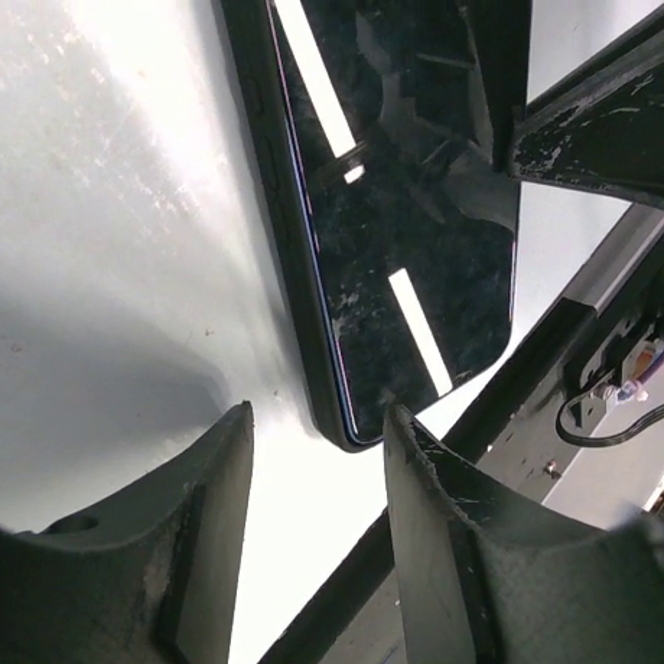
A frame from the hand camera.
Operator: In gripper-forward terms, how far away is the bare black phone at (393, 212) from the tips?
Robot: Close to 0.039 m.
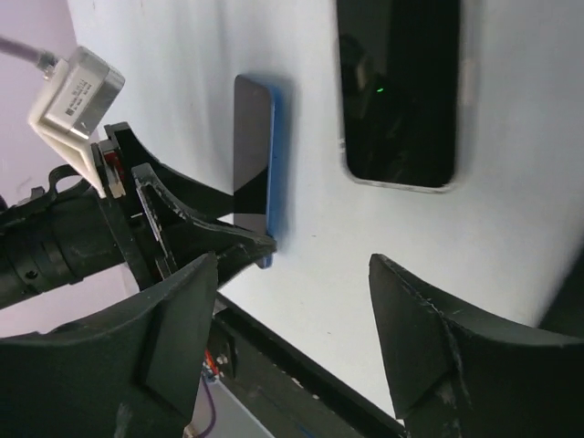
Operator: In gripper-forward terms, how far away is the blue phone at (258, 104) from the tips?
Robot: Close to 0.154 m.
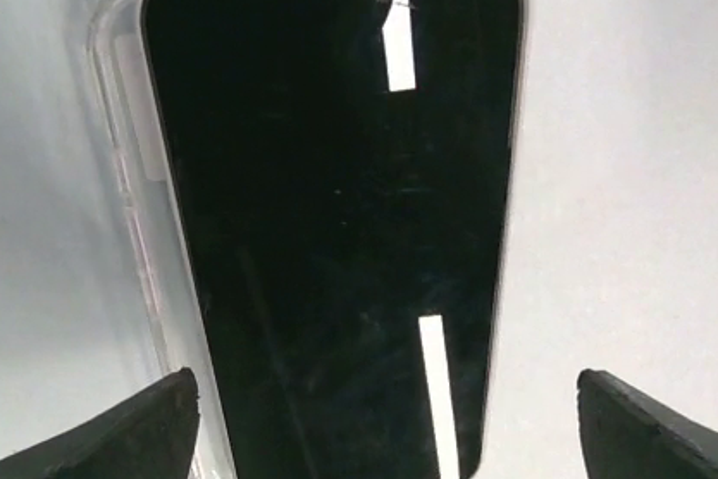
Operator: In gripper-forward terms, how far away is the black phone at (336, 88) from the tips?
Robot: Close to 0.032 m.
